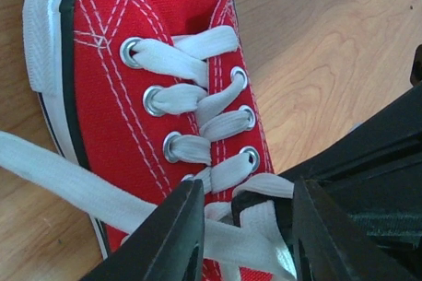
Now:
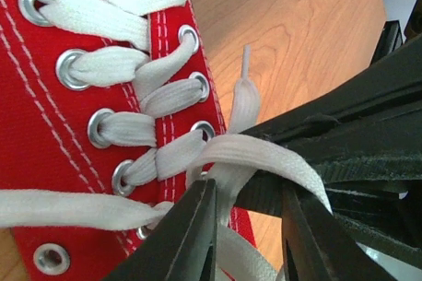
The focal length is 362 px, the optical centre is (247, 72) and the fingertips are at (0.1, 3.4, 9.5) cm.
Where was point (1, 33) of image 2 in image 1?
[107, 74]
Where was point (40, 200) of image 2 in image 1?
[128, 199]
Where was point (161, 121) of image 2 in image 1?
[215, 144]
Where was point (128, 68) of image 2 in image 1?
[192, 100]
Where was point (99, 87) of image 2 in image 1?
[171, 114]
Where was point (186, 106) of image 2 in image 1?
[236, 133]
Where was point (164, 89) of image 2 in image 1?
[218, 118]
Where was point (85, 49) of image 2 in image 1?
[162, 85]
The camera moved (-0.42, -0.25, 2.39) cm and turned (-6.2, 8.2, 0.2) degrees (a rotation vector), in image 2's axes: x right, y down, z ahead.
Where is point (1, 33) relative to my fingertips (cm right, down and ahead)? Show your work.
In image 1: (107, 74)
Lens distortion: small
Corrected for the turn = (107, 74) rotated by (6.2, -8.2, -0.2) degrees = (42, 34)
Disparity in x = 42 - 1 = 41 px
Pixels from centre = 42 - 247 = -205 px
Depth = (focal length * move right - pixels from centre * move ahead) / disparity = (362 * (-0.42) - (-205) * 2.39) / 41 = (-152.04 - (-489.95)) / 41 = 337.91 / 41 = 8.2 cm
Right of the camera = (x - centre x) * depth / focal length = (1 - 247) * 8.2 / 362 = -5.6 cm
Down from the camera = (y - centre y) * depth / focal length = (33 - 72) * 8.2 / 362 = -0.9 cm
Offset = (right, down, depth) - fingertips = (-5.6, -0.9, 8.2) - (0.1, 3.4, 9.5) = (-5.7, -4.3, -1.3) cm
Between the fingers? no
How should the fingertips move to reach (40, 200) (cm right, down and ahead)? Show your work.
In image 1: (128, 199)
Lens distortion: small
Corrected for the turn = (128, 199) rotated by (6.2, -8.2, -0.2) degrees = (73, 163)
Disparity in y = 163 - 200 = -37 px
Pixels from centre = 163 - 72 = 91 px
Depth = (focal length * move down - pixels from centre * move ahead) / disparity = (362 * (-0.25) - 91 * 2.39) / (-37) = (-90.5 - 217.49) / (-37) = -307.99 / (-37) = 8.3 cm
Right of the camera = (x - centre x) * depth / focal length = (40 - 247) * 8.3 / 362 = -4.7 cm
Down from the camera = (y - centre y) * depth / focal length = (200 - 72) * 8.3 / 362 = 2.9 cm
Offset = (right, down, depth) - fingertips = (-4.7, 2.9, 8.3) - (0.1, 3.4, 9.5) = (-4.8, -0.5, -1.2) cm
Between the fingers? maybe
